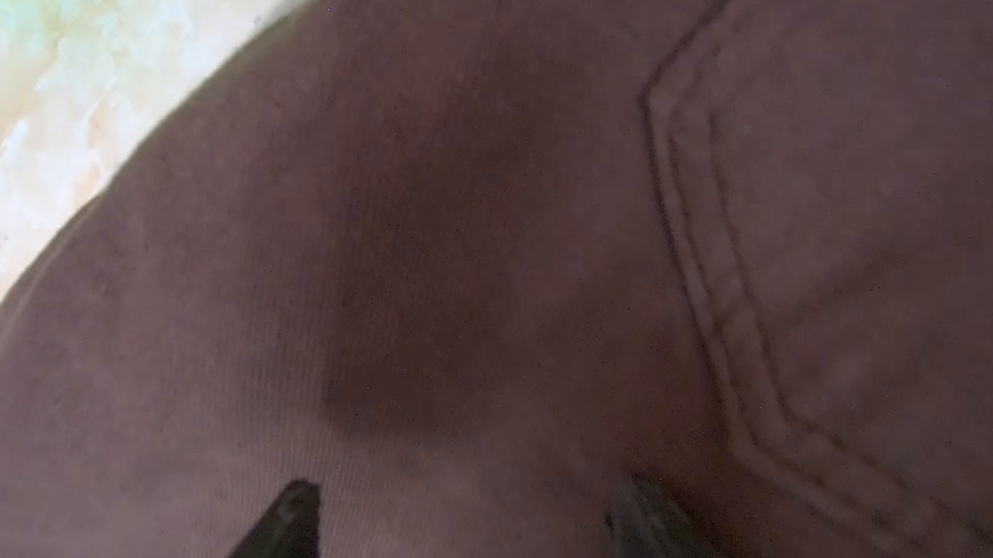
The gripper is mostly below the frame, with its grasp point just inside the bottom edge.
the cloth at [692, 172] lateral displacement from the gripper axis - Right by 1.7 inches
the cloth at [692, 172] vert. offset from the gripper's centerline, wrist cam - Up by 2.1 inches
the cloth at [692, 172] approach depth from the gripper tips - 1.1 inches
